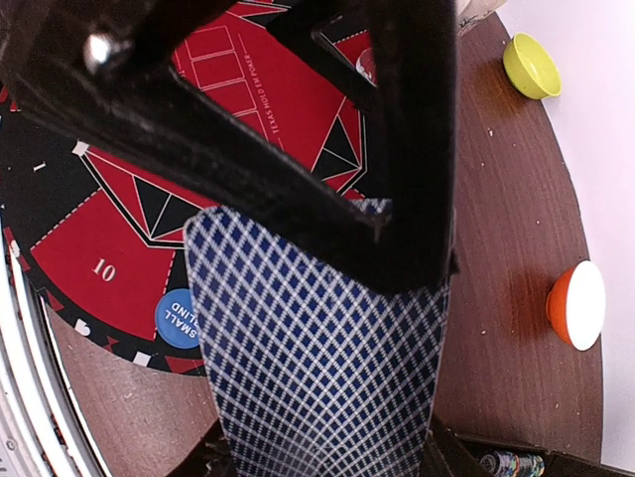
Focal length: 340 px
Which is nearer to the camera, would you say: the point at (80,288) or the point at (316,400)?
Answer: point at (316,400)
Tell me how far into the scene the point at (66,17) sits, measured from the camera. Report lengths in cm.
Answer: 2.8
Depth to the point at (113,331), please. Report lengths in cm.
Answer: 23.2
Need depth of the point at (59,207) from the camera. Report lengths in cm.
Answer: 22.8
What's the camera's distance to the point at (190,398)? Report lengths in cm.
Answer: 24.5
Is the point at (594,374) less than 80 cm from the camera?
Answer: Yes
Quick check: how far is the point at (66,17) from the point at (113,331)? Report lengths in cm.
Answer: 26.8
